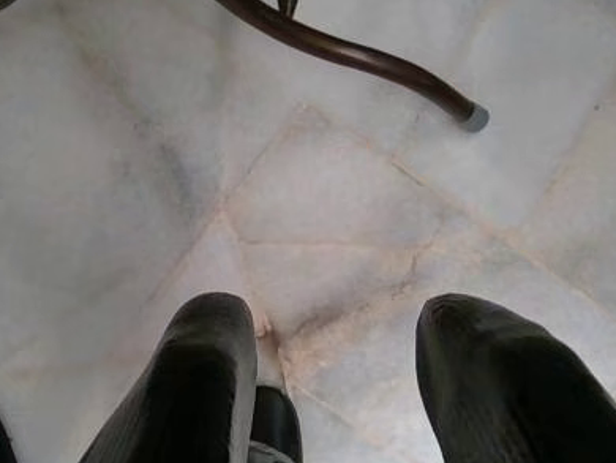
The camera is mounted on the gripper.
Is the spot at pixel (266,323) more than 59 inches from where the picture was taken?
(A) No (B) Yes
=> A
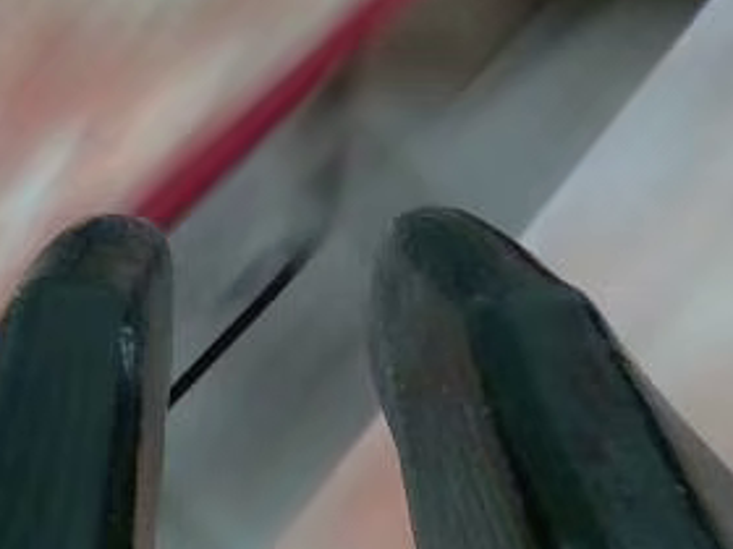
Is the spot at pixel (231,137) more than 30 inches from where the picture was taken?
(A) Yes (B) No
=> B
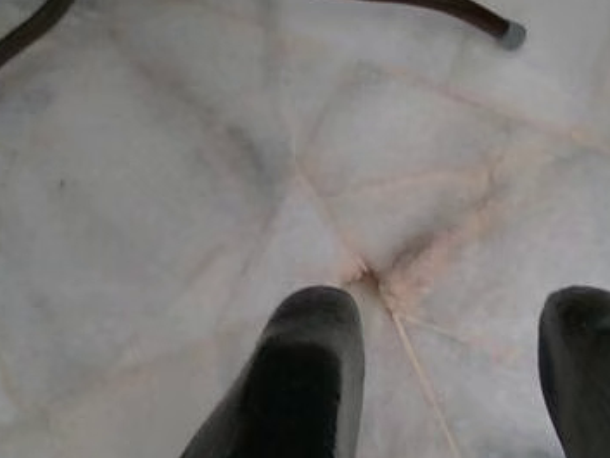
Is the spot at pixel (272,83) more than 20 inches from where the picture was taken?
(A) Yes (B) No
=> A
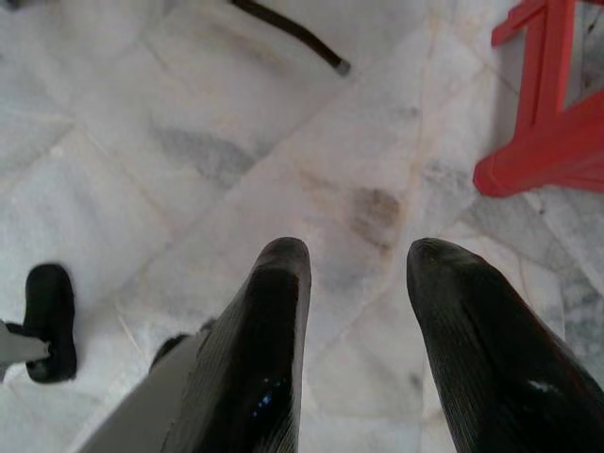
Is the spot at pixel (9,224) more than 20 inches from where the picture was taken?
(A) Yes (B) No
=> A
